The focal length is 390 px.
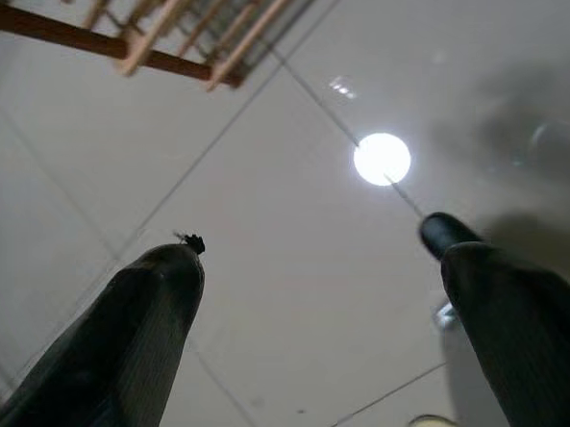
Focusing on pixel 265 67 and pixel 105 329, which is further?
pixel 265 67

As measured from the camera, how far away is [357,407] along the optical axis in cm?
75.8

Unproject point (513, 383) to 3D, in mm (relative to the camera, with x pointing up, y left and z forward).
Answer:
(-32, -43, 72)

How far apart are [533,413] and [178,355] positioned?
0.234ft

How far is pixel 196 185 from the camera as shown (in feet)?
2.601

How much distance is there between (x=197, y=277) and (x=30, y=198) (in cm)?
108.2

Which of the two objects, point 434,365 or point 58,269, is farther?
point 58,269

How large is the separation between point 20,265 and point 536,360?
1.252m

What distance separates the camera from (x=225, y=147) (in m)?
0.754

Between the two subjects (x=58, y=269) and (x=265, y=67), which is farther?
(x=58, y=269)

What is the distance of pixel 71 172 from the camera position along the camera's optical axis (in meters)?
0.917

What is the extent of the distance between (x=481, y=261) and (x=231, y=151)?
69.6 cm

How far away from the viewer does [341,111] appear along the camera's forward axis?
0.671 metres

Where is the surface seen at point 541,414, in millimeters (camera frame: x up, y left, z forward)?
(-34, -43, 65)

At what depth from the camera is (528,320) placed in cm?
6.6

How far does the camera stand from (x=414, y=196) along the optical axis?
2.135ft

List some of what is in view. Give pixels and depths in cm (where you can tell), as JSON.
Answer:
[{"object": "glossy floor", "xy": [272, 301]}, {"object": "lamp glare", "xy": [382, 159], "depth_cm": 66.1}]

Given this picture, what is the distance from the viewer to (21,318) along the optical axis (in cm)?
111.8
